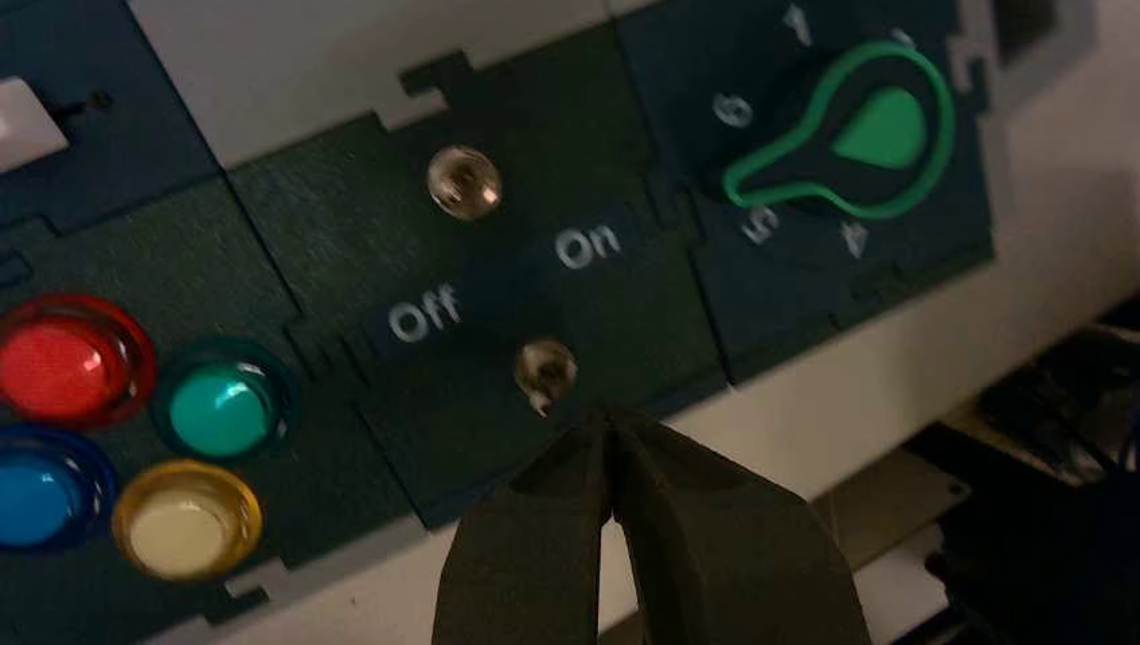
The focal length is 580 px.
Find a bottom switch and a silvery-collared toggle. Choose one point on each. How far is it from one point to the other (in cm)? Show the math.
Bottom switch: at (545, 370), depth ≈ 16.2 cm
Silvery-collared toggle: at (464, 179), depth ≈ 14.6 cm
Difference across the image ≈ 5.3 cm
Depth difference = 16.2 − 14.6 = 1.6 cm
Distance = √(difference across the image² + depth difference²) = √(5.3² + 1.6²) = 5.5 cm
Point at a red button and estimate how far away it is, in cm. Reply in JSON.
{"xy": [62, 370], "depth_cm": 12.8}
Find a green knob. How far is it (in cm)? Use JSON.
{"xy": [862, 133], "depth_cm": 14.6}
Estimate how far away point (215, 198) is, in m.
0.134
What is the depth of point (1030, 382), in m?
0.974
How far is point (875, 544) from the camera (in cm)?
40.9
